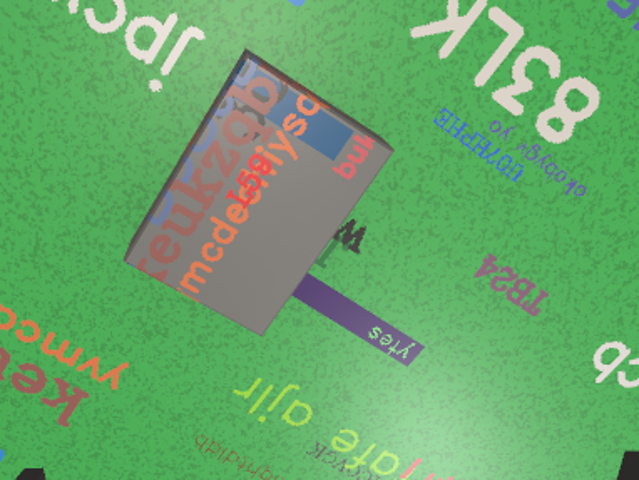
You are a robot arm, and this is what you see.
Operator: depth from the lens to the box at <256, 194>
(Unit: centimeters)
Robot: Approx. 19.7cm
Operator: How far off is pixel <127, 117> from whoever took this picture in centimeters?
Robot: Approx. 20.4cm
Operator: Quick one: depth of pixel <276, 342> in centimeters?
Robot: Approx. 23.8cm
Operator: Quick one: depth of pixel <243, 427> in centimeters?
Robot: Approx. 24.9cm
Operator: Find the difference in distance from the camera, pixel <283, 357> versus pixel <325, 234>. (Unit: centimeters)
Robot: Approx. 3.6cm
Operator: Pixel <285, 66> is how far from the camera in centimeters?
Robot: Approx. 20.5cm
